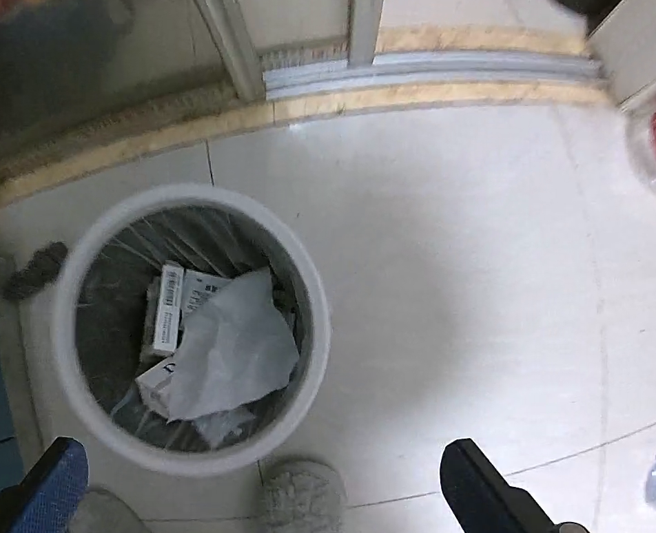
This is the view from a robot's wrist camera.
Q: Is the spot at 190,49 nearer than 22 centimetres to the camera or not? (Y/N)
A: N
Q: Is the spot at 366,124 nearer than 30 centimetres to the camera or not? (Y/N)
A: N
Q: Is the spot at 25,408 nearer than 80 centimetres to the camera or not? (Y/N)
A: Y
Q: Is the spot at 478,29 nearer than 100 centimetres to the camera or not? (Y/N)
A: Y
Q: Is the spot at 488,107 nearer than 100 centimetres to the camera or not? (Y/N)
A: Y
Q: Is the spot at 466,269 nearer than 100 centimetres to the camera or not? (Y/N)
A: Y
